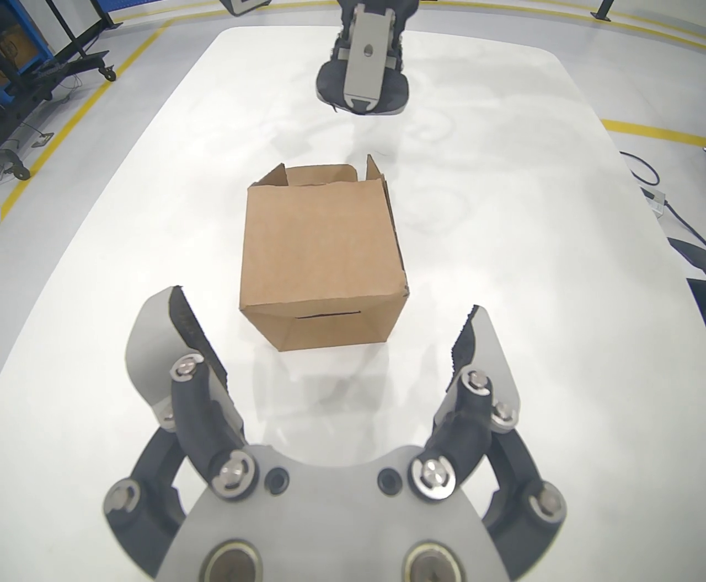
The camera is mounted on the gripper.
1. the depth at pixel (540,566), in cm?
13.2 cm.
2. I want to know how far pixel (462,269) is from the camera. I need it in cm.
22.2 cm.
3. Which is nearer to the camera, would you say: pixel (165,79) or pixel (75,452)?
Pixel (75,452).
